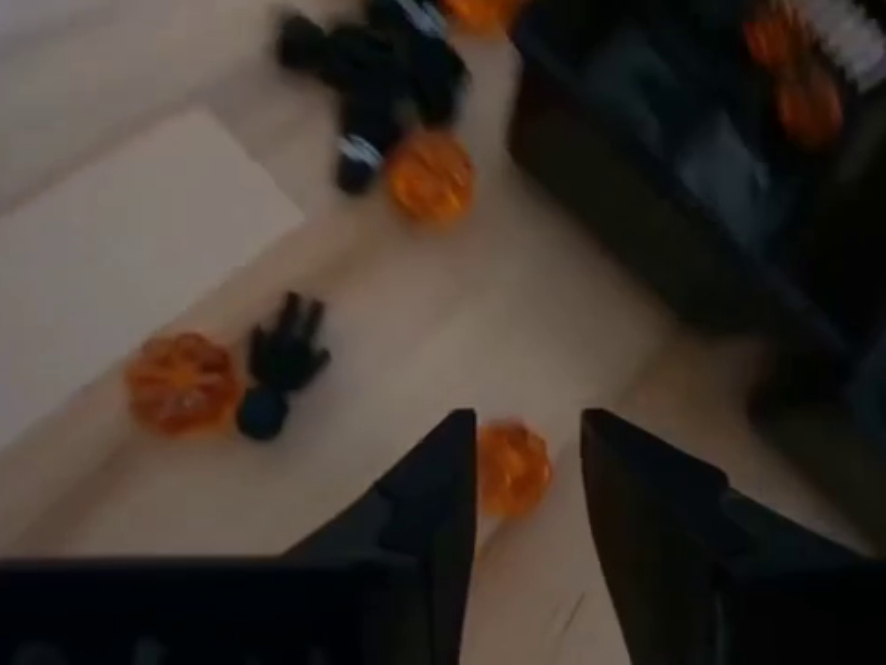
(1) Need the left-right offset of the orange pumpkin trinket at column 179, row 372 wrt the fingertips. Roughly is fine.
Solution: left: 0.08 m
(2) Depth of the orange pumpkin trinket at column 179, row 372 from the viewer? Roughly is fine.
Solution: 0.13 m
